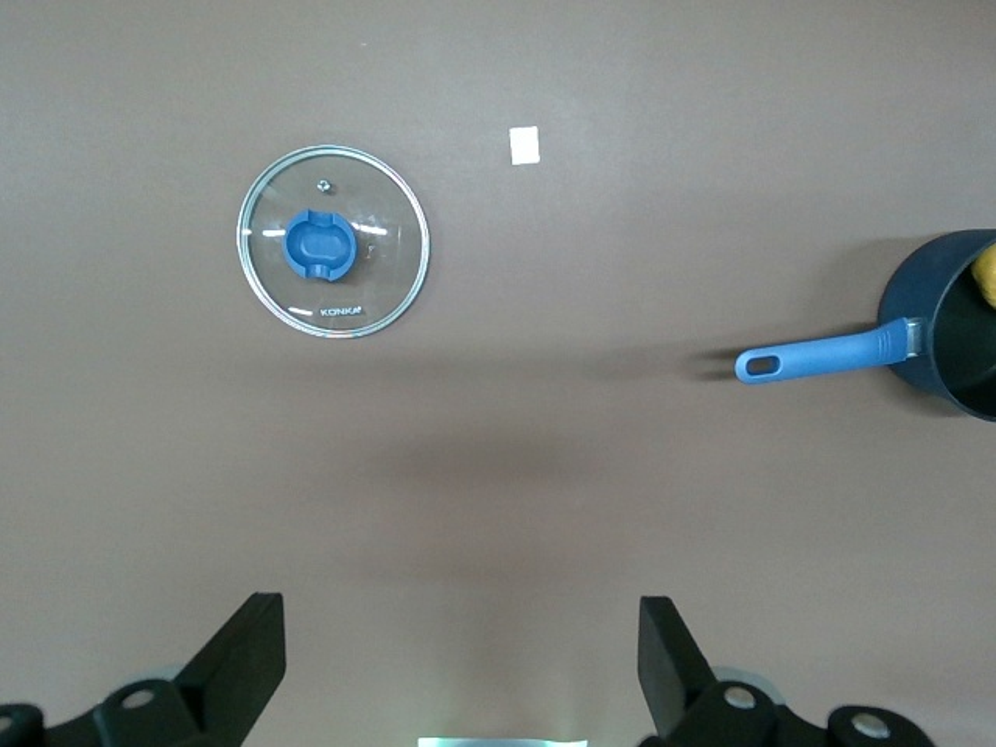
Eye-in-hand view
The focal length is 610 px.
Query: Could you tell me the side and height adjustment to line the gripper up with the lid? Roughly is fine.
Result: The move is 13cm to the left and 16cm up.
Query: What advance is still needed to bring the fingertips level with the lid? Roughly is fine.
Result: Still 36cm.
